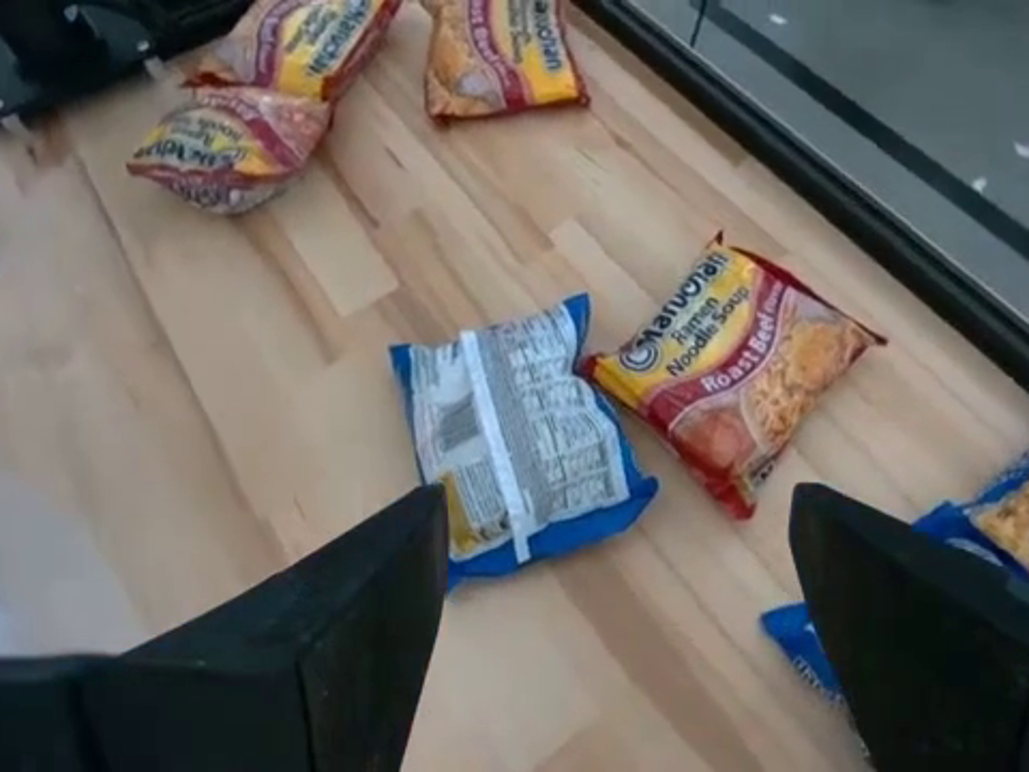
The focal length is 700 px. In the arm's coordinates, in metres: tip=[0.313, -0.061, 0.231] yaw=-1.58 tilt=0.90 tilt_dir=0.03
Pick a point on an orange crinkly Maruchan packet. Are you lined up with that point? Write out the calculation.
Orange crinkly Maruchan packet: pixel (747, 346)
Spot straight below the gripper: (610, 702)
Error right in the image: about 0.076 m
Error up in the image: about 0.170 m
Image right, in the arm's axes = (cos(yaw), sin(yaw)) = (cos(-1.58), sin(-1.58)) = (-0.009, -1.000)
Image up, in the arm's axes = (-sin(yaw), cos(yaw)) = (1.000, -0.009)
Move = error right * image right + error up * image up = 0.076 * (-0.009, -1.000) + 0.170 * (1.000, -0.009) = (0.169, -0.078) m
Target = tip + move = (0.313, -0.061) + (0.169, -0.078) = (0.482, -0.139) m
Length of the move = sqrt(0.169^2 + (-0.078)^2) = 0.186 m
Lined up (within 0.02 m)? 0.186 >= 0.02, so no
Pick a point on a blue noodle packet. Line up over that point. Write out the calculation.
Blue noodle packet: pixel (522, 447)
Spot straight below the gripper: (610, 702)
Error right in the image: about -0.040 m
Error up in the image: about 0.108 m
Image right, in the arm's axes = (cos(yaw), sin(yaw)) = (cos(-1.58), sin(-1.58)) = (-0.009, -1.000)
Image up, in the arm's axes = (-sin(yaw), cos(yaw)) = (1.000, -0.009)
Move = error right * image right + error up * image up = -0.040 * (-0.009, -1.000) + 0.108 * (1.000, -0.009) = (0.108, 0.039) m
Target = tip + move = (0.313, -0.061) + (0.108, 0.039) = (0.421, -0.022) m
Length of the move = sqrt(0.108^2 + 0.039^2) = 0.115 m
Lined up already (within 0.02 m)? 0.115 >= 0.02, so no
